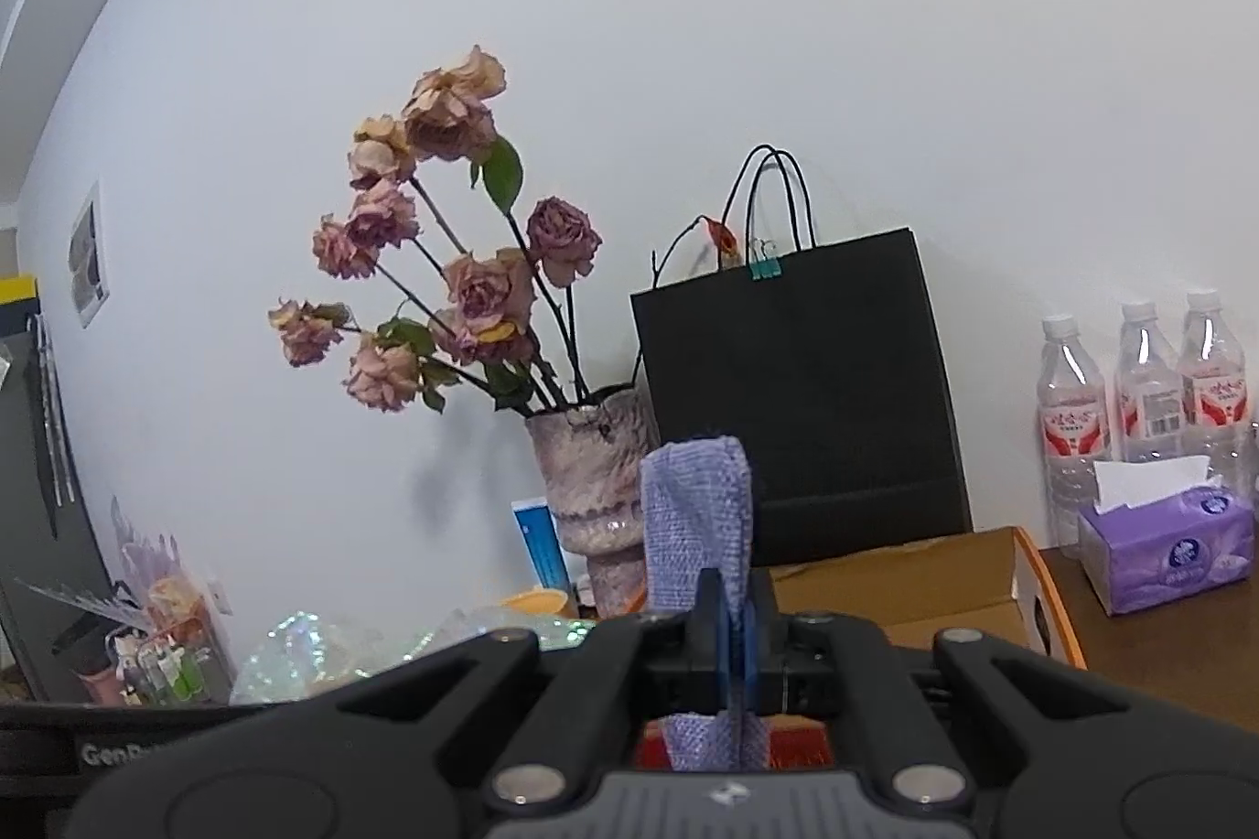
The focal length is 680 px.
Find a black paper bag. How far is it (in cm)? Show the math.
Pixel: (820, 363)
Endpoints: (775, 275), (832, 556)
Span in pixels = √((832 − 775)² + (556 − 275)²) = 287 px
Physical span ≈ 23.9 cm
Distance = focal length × physical span ÷ span in pixels = 680 × 23.9 ÷ 287 = 56.6 cm
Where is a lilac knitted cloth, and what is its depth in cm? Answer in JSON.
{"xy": [697, 483], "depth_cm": 13.9}
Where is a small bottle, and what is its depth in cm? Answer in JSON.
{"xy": [1069, 388], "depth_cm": 54.3}
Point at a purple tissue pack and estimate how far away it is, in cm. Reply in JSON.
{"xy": [1180, 545], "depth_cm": 43.1}
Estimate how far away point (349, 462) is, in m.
0.94
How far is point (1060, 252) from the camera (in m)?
0.56
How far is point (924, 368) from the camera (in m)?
0.51
